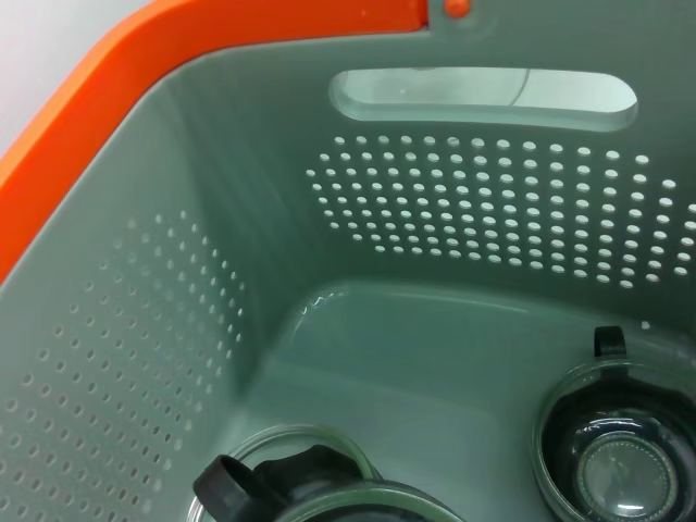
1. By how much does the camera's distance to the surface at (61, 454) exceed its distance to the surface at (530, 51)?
By about 3.8 cm.
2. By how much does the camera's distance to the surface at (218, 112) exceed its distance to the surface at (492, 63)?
By about 4.5 cm.
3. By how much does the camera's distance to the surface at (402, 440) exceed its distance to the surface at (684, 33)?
By about 13.4 cm.
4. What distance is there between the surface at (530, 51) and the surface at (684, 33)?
Estimated: 4.6 cm.
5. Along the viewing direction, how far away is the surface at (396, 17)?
Somewhere near 23.1 cm.
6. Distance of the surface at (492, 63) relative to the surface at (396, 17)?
Estimated: 3.7 cm.
